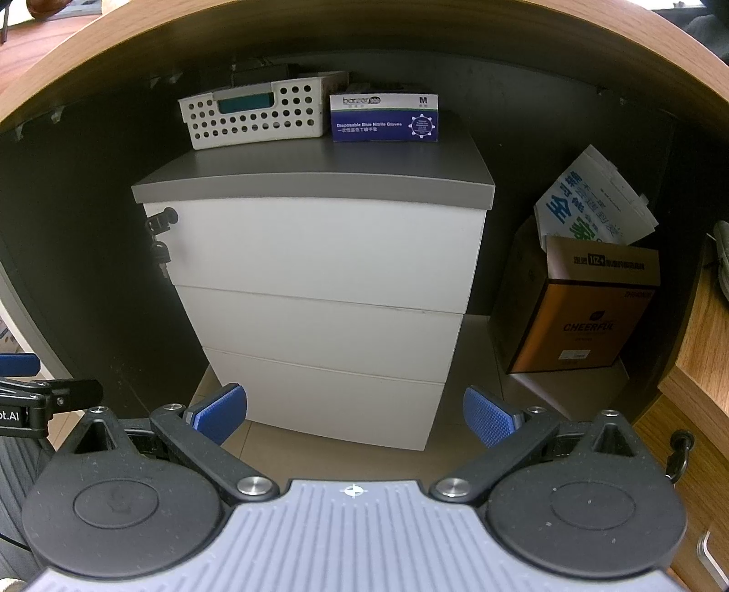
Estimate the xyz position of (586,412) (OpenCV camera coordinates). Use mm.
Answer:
(623, 286, 722)

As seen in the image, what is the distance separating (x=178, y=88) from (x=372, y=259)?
0.627 metres

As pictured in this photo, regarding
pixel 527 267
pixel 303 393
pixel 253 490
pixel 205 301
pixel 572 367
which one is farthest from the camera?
pixel 572 367

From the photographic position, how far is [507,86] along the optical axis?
0.568 meters

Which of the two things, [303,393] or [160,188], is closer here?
[160,188]

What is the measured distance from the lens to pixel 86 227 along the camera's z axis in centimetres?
41.1

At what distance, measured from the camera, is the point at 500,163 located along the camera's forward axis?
69.2 cm

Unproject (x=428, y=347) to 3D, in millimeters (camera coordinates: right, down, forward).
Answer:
(98, 54, 433)

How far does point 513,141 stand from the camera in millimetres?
651

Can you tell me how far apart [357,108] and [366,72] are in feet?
1.193

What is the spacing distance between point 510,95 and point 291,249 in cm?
61.1

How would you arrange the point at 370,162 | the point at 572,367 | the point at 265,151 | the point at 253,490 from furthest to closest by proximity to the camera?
the point at 572,367, the point at 265,151, the point at 370,162, the point at 253,490

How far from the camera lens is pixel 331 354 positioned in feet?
1.574

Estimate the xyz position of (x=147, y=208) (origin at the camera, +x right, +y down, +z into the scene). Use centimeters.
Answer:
(-26.6, -12.5, 36.5)

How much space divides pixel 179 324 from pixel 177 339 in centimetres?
3.8

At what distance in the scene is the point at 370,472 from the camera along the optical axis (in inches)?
25.99

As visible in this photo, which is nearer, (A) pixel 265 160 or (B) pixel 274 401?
(A) pixel 265 160

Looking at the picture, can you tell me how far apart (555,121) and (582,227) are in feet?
0.847

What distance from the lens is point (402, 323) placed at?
0.414m

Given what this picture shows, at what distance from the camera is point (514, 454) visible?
0.065 meters

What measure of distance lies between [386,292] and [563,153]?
63.1 centimetres

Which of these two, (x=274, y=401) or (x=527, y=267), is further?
(x=527, y=267)

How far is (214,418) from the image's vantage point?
0.099m
